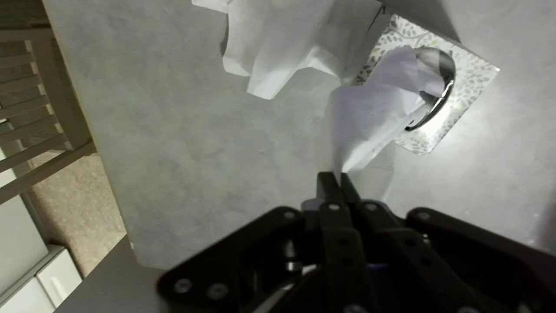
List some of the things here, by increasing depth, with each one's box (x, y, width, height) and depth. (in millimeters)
wooden chair: [0, 28, 95, 176], 968 mm
white cabinet: [36, 249, 46, 58], 2330 mm

